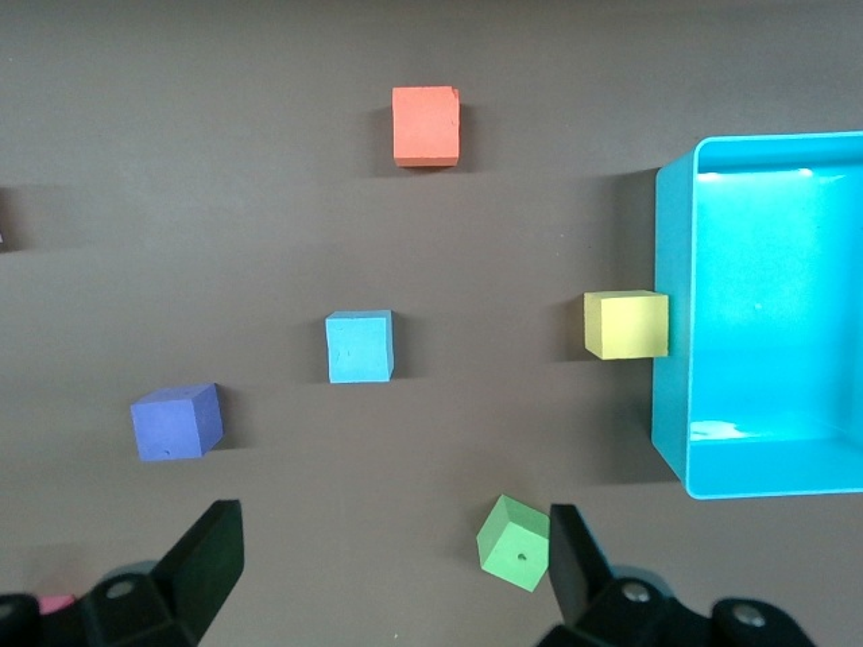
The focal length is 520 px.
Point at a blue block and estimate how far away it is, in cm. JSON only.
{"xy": [175, 421], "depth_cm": 50.6}
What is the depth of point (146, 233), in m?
0.536
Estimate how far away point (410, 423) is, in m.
0.568
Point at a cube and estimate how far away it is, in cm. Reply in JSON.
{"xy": [625, 322], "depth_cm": 49.1}
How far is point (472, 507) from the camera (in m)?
0.583
